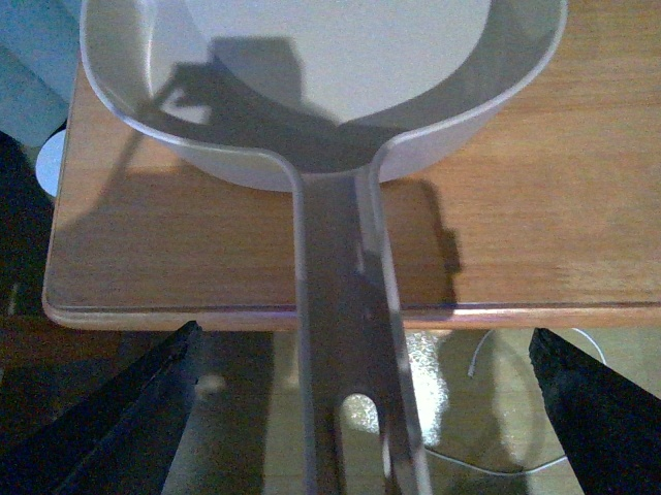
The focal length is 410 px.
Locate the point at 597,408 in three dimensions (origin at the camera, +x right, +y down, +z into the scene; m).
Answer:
(0.052, 0.031, 0.080)

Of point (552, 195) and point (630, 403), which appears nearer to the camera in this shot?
point (630, 403)

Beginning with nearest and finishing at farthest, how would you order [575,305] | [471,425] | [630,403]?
1. [630,403]
2. [575,305]
3. [471,425]

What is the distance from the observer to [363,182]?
0.137m

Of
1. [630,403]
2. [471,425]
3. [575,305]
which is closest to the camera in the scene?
[630,403]

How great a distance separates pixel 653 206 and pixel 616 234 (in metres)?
0.023

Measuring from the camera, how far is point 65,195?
21.3 centimetres

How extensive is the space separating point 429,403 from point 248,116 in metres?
0.587

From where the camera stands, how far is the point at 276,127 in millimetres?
215

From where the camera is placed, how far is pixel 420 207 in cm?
20.0

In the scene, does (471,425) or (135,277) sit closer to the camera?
(135,277)

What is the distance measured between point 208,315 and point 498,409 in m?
0.610

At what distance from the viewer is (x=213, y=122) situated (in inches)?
8.44

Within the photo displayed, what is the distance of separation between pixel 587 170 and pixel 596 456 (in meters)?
0.161

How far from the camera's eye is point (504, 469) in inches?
25.31

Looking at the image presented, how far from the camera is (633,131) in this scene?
0.202 metres

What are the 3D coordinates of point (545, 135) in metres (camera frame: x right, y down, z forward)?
(0.107, -0.059, 0.204)

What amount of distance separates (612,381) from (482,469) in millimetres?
676

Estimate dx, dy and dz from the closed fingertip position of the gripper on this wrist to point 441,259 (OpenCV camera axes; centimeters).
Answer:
(4.4, -1.8, 9.3)

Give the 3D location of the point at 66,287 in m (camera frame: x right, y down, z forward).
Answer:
(-0.131, 0.017, 0.203)

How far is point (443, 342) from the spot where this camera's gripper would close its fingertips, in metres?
0.622

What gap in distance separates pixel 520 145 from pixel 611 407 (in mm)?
157

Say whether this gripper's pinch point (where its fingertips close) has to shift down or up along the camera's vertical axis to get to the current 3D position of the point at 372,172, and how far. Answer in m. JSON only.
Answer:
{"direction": "up", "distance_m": 0.047}

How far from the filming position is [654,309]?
0.186m

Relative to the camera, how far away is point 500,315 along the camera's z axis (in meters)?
0.192

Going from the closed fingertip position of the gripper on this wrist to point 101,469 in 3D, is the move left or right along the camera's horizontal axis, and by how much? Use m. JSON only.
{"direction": "left", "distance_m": 0.045}
